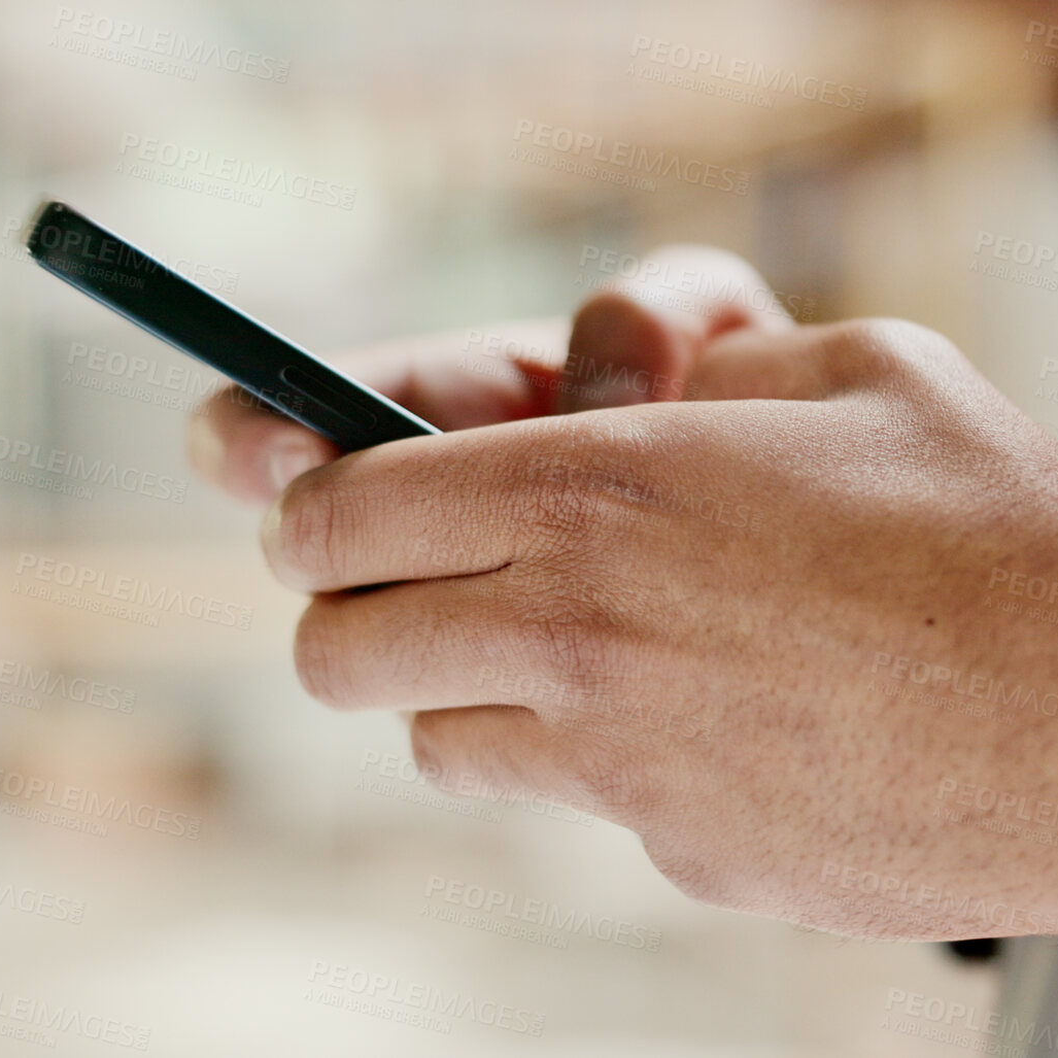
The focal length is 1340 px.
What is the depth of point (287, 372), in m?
0.230
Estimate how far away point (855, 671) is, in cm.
19.7
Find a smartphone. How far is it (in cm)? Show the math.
Position in the image: (217, 334)
Edge pixels: (33, 226), (427, 434)
Apparent size = √((427 − 33)² + (434 − 226)²) = 446 px
Real size ≈ 7.5 cm
Distance = focal length × real size / apparent size = 1340 × 7.5 / 446 = 22.5 cm
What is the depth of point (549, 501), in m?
0.211
